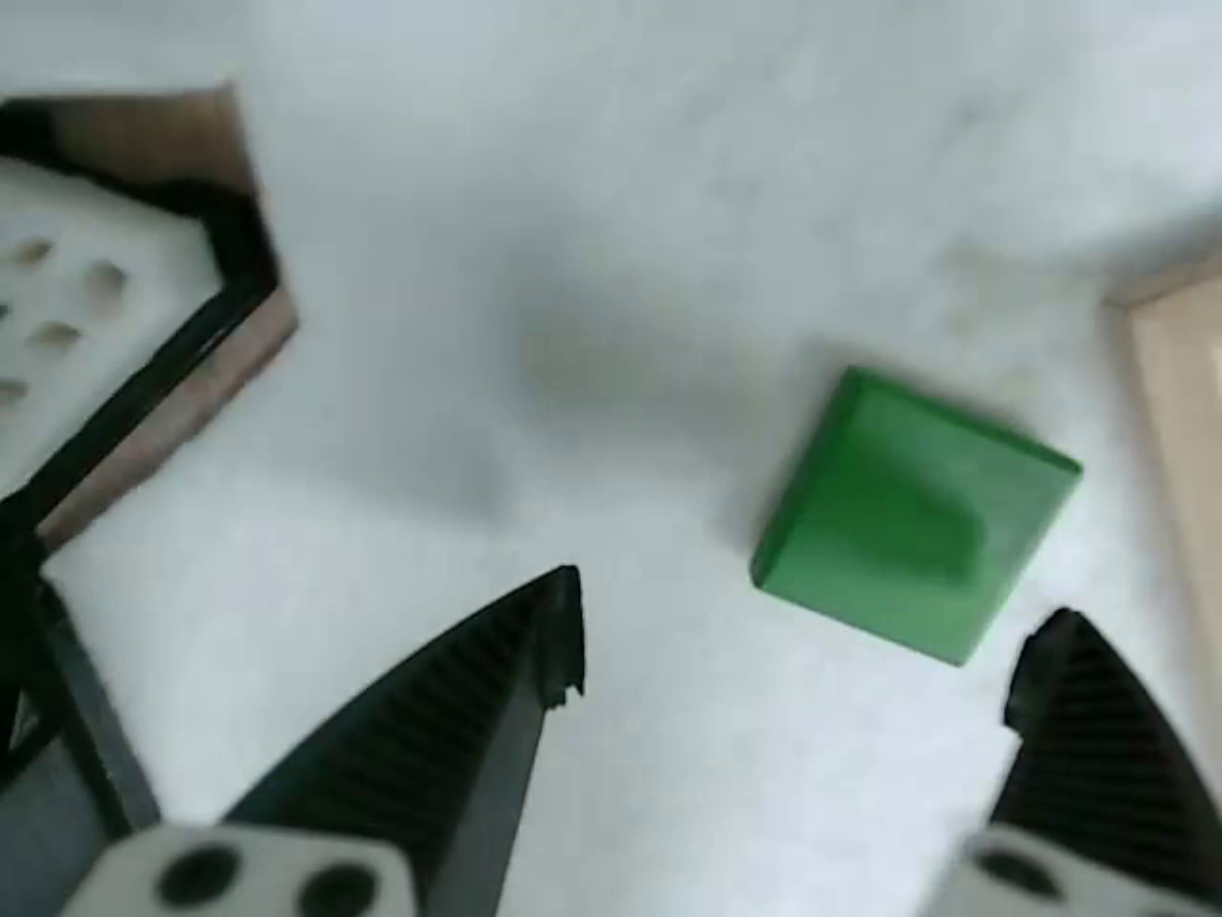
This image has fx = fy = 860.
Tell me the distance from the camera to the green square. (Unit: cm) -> 12.3
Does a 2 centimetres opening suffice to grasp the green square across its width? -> no
